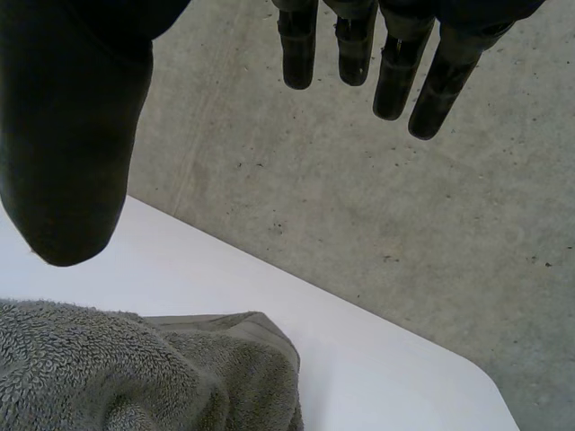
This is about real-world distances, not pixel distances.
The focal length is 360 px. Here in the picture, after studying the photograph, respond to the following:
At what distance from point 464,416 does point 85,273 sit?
0.569 metres

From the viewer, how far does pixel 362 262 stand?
2.102 ft

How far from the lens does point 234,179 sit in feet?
2.199

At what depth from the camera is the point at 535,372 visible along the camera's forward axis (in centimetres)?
60.6

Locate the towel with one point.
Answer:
[136, 368]

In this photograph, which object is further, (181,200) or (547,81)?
(181,200)

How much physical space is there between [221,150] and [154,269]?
0.825ft

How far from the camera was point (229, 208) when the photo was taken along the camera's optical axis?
2.244 feet

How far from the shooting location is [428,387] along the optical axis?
524 mm

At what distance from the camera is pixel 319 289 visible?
0.660 meters

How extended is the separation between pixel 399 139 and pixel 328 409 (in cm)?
41.9

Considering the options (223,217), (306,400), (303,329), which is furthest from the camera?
(223,217)

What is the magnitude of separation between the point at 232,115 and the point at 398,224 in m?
0.356

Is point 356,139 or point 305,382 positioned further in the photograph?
point 356,139

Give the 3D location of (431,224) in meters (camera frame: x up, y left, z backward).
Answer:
(-0.019, -0.250, -0.600)

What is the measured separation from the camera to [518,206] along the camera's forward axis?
0.563m

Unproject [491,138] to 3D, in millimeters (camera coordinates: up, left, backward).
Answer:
(117, -327, -554)

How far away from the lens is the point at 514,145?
21.59 inches
